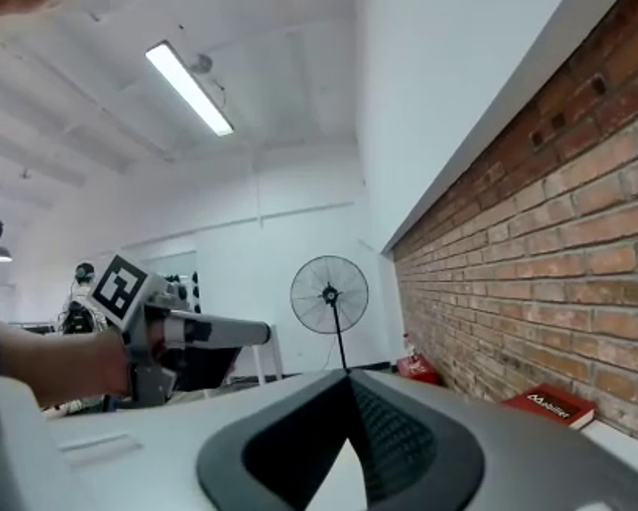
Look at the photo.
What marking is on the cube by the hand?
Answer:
It has a black and white square marker, like a fiducial tag.
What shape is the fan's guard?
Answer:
Round
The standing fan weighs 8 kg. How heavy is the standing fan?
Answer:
The standing fan weighs 8 kg.
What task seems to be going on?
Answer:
Using or testing hand-held grippers
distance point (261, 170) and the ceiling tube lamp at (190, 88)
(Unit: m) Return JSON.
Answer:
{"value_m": 1.54}
